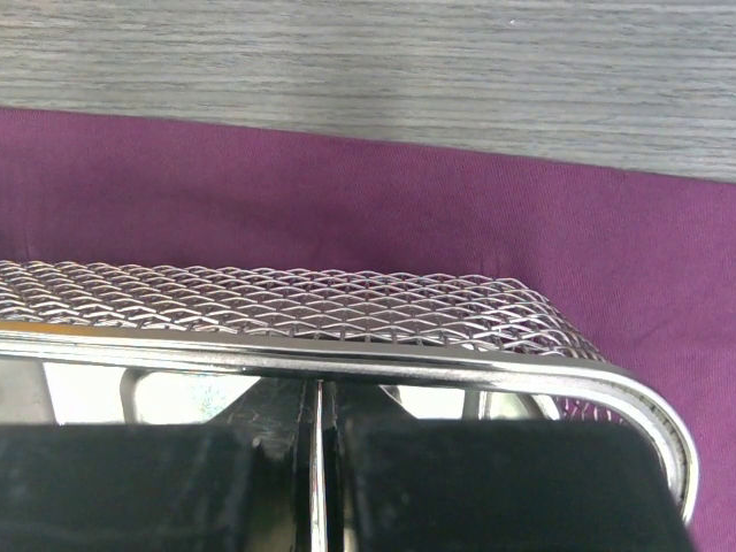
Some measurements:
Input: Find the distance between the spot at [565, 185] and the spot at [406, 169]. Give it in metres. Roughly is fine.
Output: about 0.04 metres
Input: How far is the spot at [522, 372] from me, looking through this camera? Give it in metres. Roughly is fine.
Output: about 0.09 metres
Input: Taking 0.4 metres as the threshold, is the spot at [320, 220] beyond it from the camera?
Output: no
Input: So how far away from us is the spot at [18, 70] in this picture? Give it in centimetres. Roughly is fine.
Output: about 13 centimetres
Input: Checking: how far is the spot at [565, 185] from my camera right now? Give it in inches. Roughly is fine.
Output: about 6 inches
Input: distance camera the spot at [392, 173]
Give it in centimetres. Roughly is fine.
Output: about 14 centimetres
